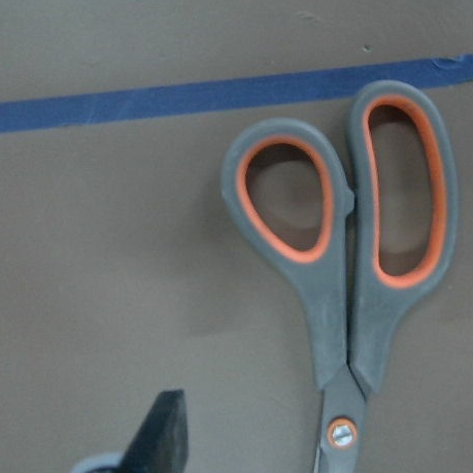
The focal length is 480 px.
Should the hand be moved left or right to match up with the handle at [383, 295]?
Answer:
right
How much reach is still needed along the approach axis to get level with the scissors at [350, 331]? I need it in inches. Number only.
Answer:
0.3
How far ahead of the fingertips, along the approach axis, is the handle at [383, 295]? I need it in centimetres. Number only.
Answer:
0.6
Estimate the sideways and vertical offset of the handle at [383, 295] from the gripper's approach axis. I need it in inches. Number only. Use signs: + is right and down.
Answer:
0.7, -1.3
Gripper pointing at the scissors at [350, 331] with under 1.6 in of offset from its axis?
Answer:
Yes.
